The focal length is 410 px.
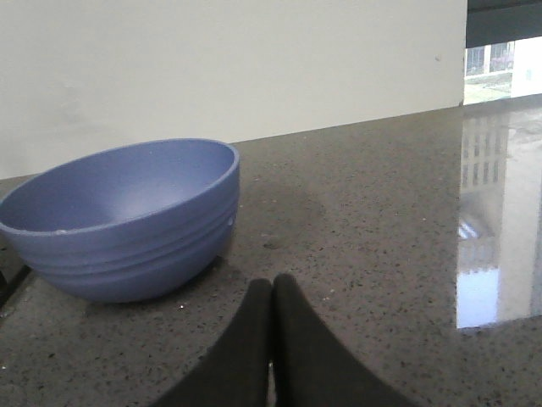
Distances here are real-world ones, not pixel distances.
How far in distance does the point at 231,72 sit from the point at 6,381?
0.43m

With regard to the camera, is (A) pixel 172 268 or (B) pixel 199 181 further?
(B) pixel 199 181

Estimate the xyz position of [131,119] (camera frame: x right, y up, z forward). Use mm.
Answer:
(-191, 100, 559)

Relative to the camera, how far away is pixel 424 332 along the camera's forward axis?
0.20 m

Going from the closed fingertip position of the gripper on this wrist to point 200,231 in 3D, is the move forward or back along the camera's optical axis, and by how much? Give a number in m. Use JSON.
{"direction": "forward", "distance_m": 0.110}

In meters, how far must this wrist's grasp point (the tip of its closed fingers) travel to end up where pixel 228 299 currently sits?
0.14

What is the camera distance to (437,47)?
1.882 feet

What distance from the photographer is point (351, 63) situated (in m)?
0.57

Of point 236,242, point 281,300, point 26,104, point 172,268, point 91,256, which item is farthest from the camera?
point 26,104

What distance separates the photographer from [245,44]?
54.0cm

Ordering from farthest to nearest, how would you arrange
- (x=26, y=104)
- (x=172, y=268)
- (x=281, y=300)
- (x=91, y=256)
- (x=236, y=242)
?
(x=26, y=104) → (x=236, y=242) → (x=172, y=268) → (x=91, y=256) → (x=281, y=300)

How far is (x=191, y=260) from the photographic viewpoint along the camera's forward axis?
0.24 metres

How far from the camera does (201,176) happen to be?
32.0cm

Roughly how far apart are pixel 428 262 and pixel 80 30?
1.582 feet

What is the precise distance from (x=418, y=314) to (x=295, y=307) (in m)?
0.15

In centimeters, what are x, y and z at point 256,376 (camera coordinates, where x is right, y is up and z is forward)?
(-0.3, -3.0, 6.9)

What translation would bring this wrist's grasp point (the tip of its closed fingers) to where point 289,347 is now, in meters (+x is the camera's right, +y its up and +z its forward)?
(0.002, 0.003, -0.039)

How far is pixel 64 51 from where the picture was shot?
20.36 inches

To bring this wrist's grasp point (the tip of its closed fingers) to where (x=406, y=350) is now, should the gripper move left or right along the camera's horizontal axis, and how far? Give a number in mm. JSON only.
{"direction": "right", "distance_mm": 62}

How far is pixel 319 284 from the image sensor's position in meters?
0.25

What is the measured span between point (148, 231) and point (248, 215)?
0.15 m

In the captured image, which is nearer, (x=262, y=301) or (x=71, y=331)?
(x=262, y=301)

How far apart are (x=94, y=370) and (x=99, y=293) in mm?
39

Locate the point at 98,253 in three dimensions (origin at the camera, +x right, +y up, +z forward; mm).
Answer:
(-87, -29, 207)

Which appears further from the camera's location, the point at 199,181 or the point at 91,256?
the point at 199,181

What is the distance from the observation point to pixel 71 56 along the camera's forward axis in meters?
0.52

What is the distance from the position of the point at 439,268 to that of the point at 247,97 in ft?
1.27
